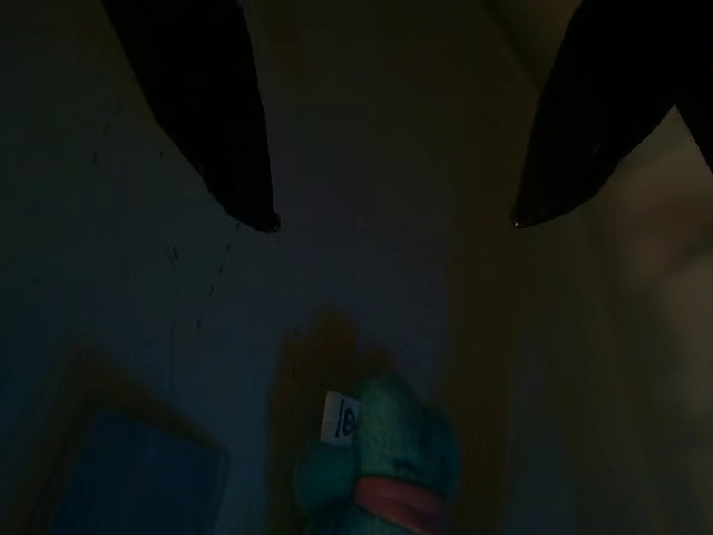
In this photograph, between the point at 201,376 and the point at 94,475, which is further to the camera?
the point at 201,376

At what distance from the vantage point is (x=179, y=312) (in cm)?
15.5

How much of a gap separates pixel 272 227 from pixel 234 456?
0.303 feet

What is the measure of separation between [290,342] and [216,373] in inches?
1.39

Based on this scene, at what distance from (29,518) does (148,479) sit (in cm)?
2.9

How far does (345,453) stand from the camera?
0.143 metres

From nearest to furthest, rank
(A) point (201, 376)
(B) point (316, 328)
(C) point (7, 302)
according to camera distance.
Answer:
(C) point (7, 302) → (A) point (201, 376) → (B) point (316, 328)

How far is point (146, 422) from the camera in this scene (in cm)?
13.5

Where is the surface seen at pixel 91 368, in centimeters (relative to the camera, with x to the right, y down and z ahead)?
(-7.9, 2.8, 12.9)

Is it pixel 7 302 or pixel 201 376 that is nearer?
pixel 7 302

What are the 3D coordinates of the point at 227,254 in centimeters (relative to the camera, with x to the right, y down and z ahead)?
(-5.2, -0.8, 17.8)

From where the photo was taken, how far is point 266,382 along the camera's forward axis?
0.171 metres

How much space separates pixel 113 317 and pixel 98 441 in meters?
0.037

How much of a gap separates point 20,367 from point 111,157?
0.252ft

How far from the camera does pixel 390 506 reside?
13.8 cm

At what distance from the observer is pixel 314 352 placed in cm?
19.1

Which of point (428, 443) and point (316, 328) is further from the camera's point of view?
point (316, 328)

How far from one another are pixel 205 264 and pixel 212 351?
0.033 metres

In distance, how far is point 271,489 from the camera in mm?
159

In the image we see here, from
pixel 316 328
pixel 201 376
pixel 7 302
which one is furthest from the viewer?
pixel 316 328

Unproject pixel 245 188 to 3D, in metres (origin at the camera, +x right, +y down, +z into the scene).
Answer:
(-0.022, -0.017, 0.089)

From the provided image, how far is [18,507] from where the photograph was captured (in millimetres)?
108

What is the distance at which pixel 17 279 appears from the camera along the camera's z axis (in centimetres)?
12.3
